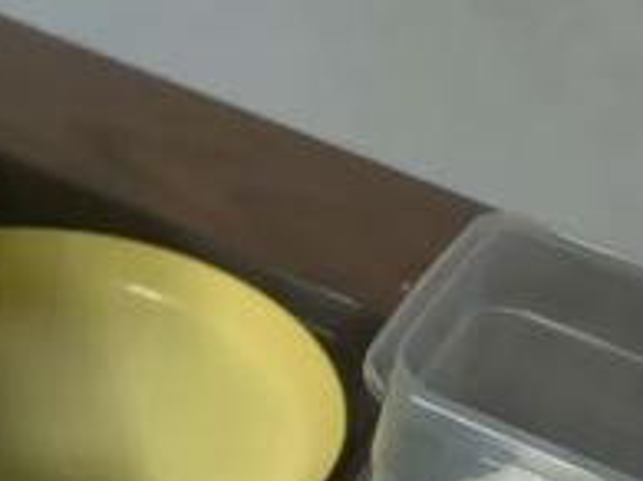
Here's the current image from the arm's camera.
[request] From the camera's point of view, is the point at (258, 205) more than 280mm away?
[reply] yes
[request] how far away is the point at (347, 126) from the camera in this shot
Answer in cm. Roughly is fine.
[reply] I'd estimate 65cm.
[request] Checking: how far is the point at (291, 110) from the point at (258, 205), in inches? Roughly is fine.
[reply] About 5in.
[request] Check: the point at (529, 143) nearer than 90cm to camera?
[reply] yes
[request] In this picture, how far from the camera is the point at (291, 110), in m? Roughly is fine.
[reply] Estimated at 0.66m.
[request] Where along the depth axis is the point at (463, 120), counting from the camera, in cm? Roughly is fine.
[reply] Its depth is about 61cm.
